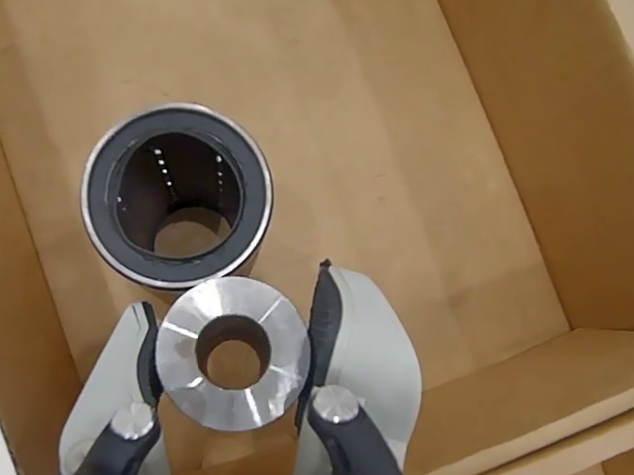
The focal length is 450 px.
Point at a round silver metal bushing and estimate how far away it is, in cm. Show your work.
Pixel: (251, 314)
Edges: (233, 277), (233, 431)
Span in the image = 431 - 277 = 154 px
Real span ~ 3.7 cm
Distance from the camera = focal length * real span / span in the image = 450 * 3.7 / 154 = 10.8 cm
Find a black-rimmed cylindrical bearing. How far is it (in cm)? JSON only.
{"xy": [179, 162], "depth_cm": 13.6}
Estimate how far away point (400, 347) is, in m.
0.10
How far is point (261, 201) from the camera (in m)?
0.12
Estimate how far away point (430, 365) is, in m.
0.18
